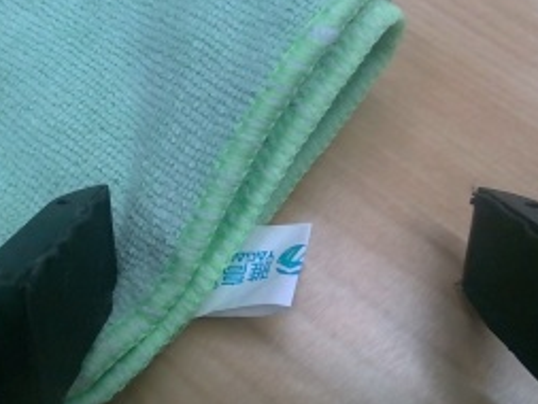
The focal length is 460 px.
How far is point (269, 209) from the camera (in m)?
0.096
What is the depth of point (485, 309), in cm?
8.5
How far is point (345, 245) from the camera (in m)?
0.107
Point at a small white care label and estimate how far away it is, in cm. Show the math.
Pixel: (251, 292)
Edges: (232, 257), (291, 294)
Span in pixels = √((291 - 232)² + (294 - 257)²) = 70 px
Physical span ≈ 1.3 cm
Distance = focal length · physical span / span in pixels = 460 · 1.3 / 70 = 8.5 cm
